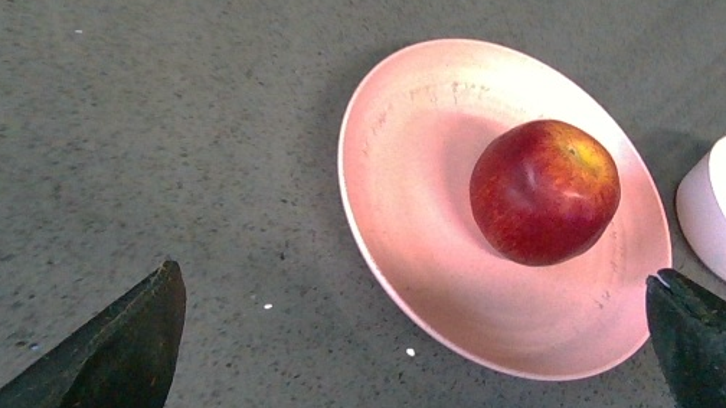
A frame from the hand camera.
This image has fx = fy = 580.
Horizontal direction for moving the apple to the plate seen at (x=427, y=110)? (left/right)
left
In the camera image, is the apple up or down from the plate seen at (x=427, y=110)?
down
